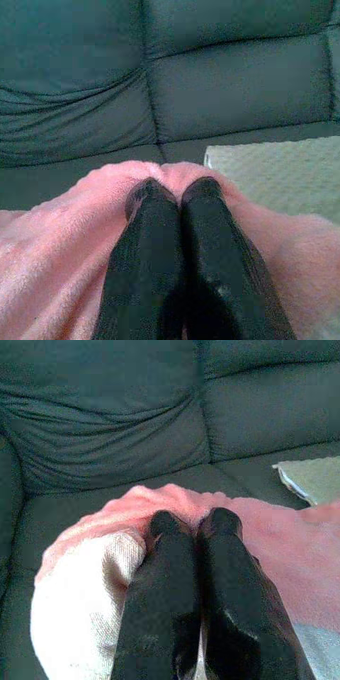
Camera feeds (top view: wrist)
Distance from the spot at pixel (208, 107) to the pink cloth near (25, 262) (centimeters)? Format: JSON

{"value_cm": 73.0}

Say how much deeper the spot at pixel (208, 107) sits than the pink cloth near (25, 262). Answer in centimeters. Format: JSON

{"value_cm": 68.9}

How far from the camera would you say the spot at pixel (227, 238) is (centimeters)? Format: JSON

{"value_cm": 6.4}

